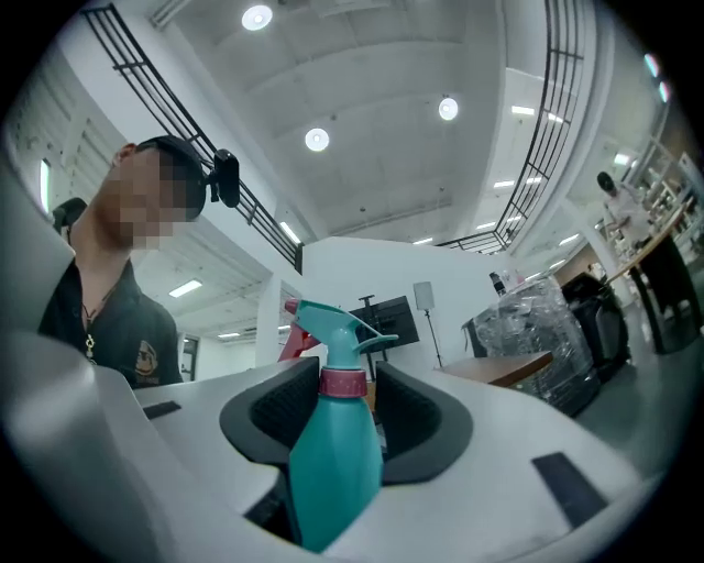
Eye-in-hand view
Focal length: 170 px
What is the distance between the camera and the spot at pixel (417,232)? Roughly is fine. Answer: 5.7 m
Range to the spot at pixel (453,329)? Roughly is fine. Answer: 2.0 m
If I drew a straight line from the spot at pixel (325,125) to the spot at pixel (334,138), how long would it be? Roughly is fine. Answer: 0.4 m
